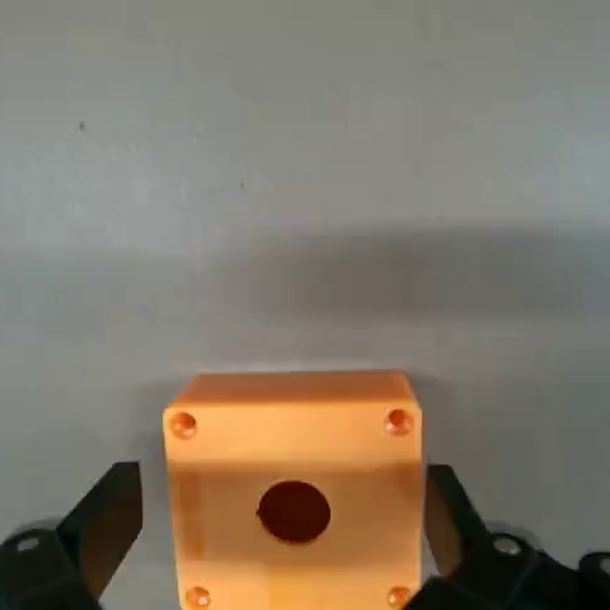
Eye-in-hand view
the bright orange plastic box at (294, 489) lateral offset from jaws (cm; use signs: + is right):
0.3
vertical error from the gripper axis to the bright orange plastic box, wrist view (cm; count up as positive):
-0.5
